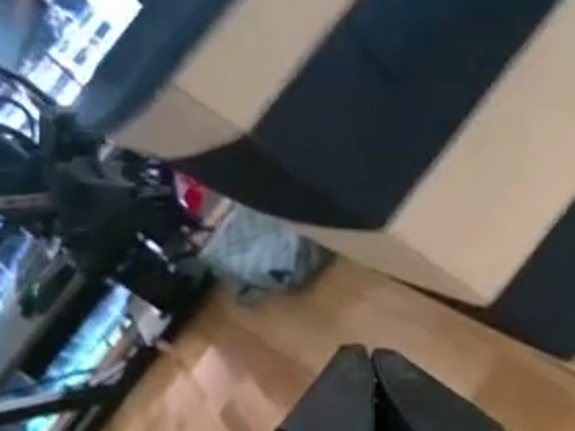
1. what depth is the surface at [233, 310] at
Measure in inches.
28
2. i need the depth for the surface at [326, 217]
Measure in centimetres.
28
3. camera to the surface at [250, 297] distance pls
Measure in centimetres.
69
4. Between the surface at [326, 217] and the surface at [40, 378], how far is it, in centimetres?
100
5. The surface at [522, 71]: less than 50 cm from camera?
Yes
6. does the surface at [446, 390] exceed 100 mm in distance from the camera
No
